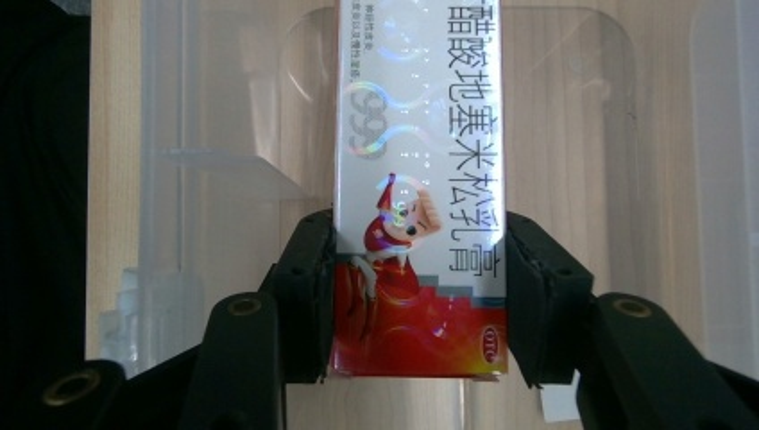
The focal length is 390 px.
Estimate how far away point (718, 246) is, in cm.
18.7
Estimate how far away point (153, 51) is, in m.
0.181
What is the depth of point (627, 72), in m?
0.191
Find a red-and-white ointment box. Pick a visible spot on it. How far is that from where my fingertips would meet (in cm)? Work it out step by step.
Where the fingertips would meet: pixel (409, 244), depth ≈ 11.2 cm
Red-and-white ointment box: pixel (419, 210), depth ≈ 9.4 cm
Ahead = object depth - fingertip depth = 9.4 - 11.2 = -1.8 cm
Right of the fingertips ≈ 0.1 cm
Down from the fingertips ≈ -1.0 cm
Distance = sqrt(ahead^2 + right^2 + down^2) = sqrt((-1.8)^2 + 0.1^2 + (-1.0)^2) = 2.1 cm
